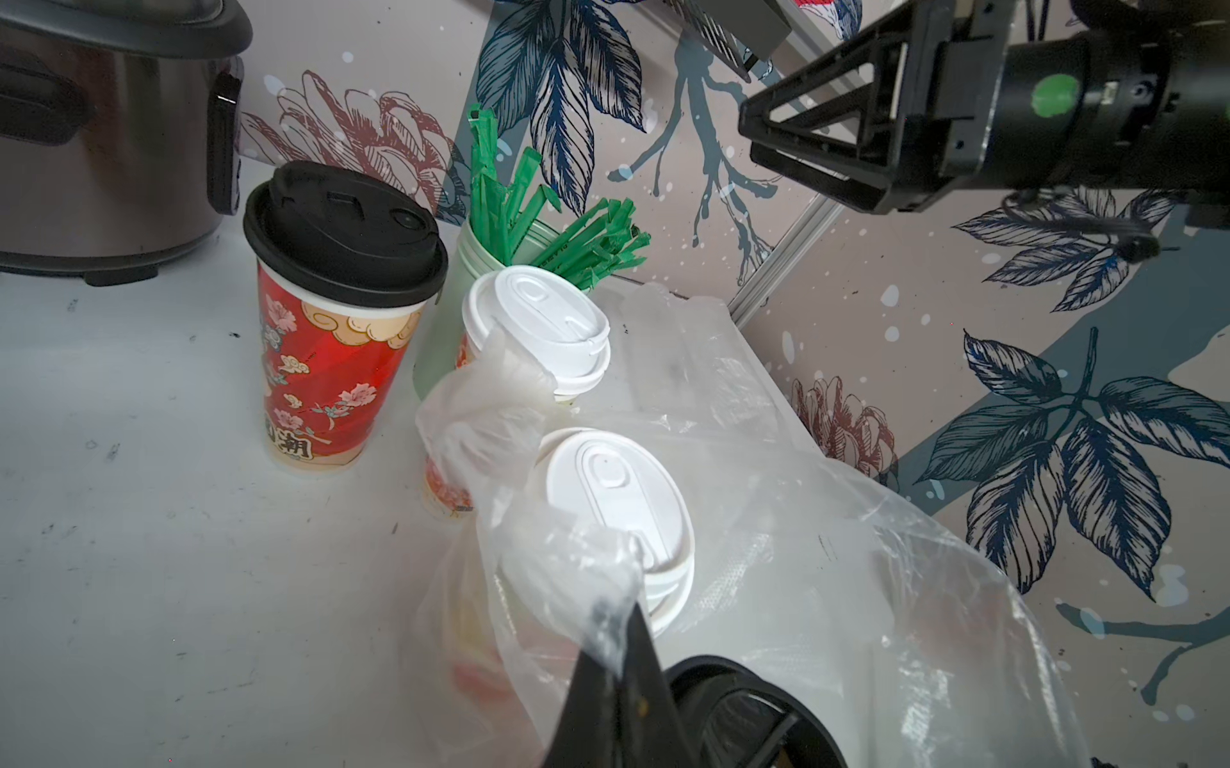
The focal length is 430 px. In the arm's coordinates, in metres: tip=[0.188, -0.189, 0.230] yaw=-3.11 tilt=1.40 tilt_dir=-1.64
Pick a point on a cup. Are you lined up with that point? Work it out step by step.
Cup: at (352, 260)
Where the gripper would land if it went straight down: below the image
Offset right in the image ≈ -0.108 m
Offset up in the image ≈ 0.136 m
Image right, in the arm's axes = (cos(yaw), sin(yaw)) = (cos(-3.11), sin(-3.11)) = (-1.000, -0.032)
Image up, in the arm's axes = (-sin(yaw), cos(yaw)) = (0.032, -1.000)
Move = offset right * image right + offset up * image up = -0.108 * (-1.000, -0.032) + 0.136 * (0.032, -1.000) = (0.112, -0.133) m
Goal = tip + move = (0.188, -0.189) + (0.112, -0.133) = (0.300, -0.322) m
Length of the move = sqrt(0.112^2 + (-0.133)^2) = 0.174 m
Lined up (within 0.02 m)? 0.174 >= 0.02, so no
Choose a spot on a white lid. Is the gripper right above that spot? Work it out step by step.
White lid: at (548, 315)
Where the gripper would land if it went straight down: below the image
Offset right in the image ≈ -0.017 m
Offset up in the image ≈ 0.164 m
Image right, in the arm's axes = (cos(yaw), sin(yaw)) = (cos(-3.11), sin(-3.11)) = (-1.000, -0.032)
Image up, in the arm's axes = (-sin(yaw), cos(yaw)) = (0.032, -1.000)
Move = offset right * image right + offset up * image up = -0.017 * (-1.000, -0.032) + 0.164 * (0.032, -1.000) = (0.022, -0.163) m
Goal = tip + move = (0.188, -0.189) + (0.022, -0.163) = (0.210, -0.352) m
Length of the move = sqrt(0.022^2 + (-0.163)^2) = 0.164 m
Lined up (within 0.02 m)? 0.164 >= 0.02, so no
